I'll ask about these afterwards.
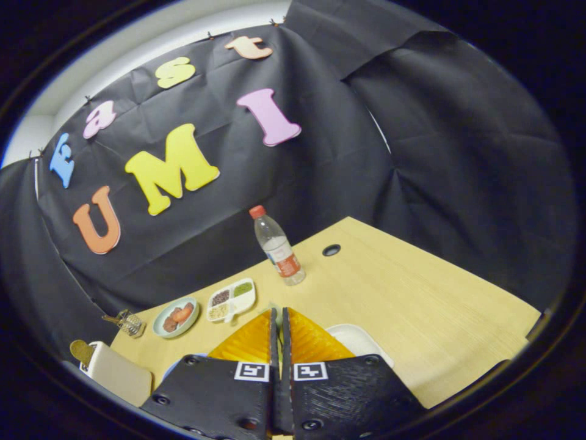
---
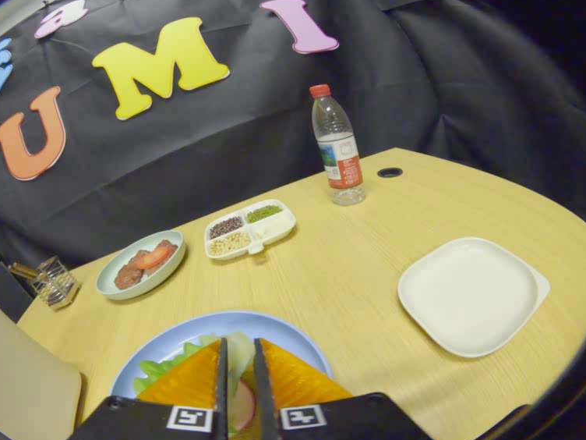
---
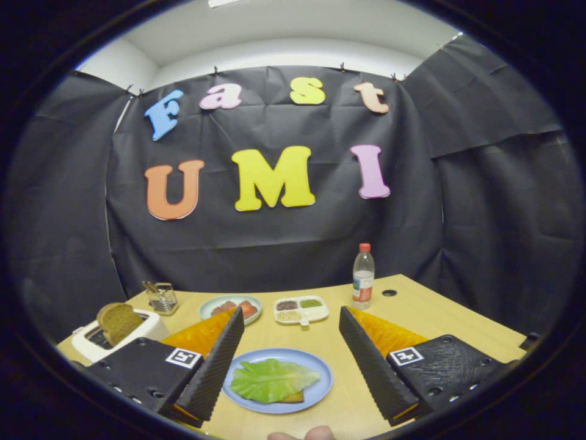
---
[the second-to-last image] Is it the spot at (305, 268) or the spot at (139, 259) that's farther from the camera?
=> That would be the spot at (139, 259).
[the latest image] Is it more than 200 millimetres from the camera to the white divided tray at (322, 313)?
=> yes
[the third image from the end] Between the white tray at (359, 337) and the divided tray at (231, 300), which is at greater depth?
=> The divided tray lies farther out.
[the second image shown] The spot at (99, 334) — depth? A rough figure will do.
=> 247 millimetres or so.
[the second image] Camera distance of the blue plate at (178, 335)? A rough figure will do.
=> The blue plate at (178, 335) sits about 212 millimetres away.
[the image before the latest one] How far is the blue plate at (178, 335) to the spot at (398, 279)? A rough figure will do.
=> I'd say 242 millimetres.
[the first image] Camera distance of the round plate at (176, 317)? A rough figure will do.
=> Looks like 459 millimetres.
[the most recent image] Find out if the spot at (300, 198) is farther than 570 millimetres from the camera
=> yes
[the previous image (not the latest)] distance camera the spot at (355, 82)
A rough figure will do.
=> Close to 702 millimetres.
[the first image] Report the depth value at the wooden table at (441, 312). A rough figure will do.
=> Roughly 211 millimetres.
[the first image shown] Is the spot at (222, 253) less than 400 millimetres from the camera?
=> no
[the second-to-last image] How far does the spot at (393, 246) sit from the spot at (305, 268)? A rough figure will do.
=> It's about 119 millimetres.
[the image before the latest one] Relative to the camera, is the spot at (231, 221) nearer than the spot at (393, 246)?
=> no
